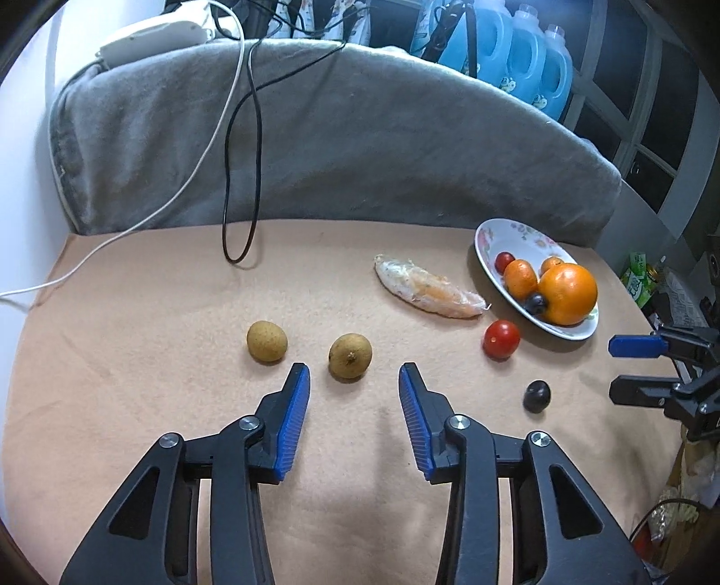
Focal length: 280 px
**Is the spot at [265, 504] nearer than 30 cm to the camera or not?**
yes

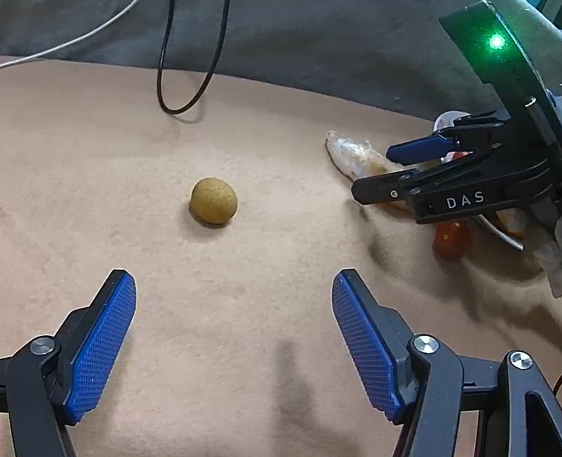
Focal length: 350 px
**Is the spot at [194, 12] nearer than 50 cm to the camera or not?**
yes

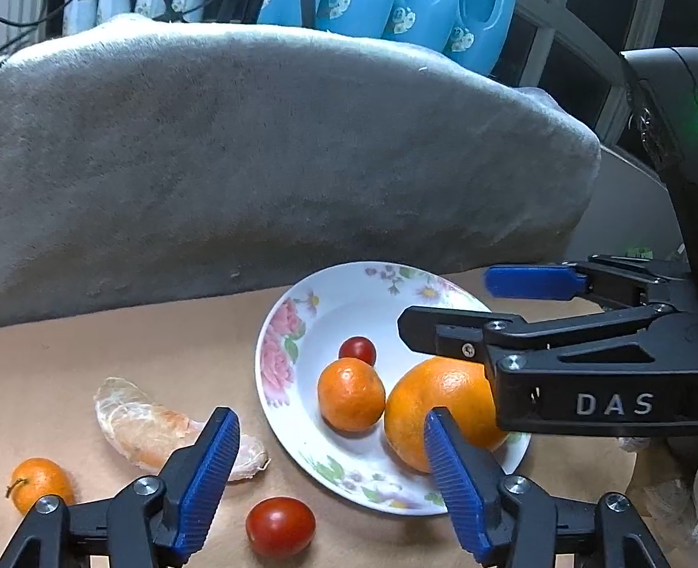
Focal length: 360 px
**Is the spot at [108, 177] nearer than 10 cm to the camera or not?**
no

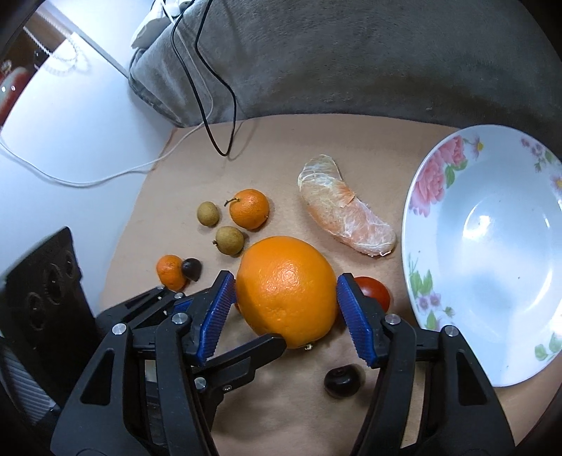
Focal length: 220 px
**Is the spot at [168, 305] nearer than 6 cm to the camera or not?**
no

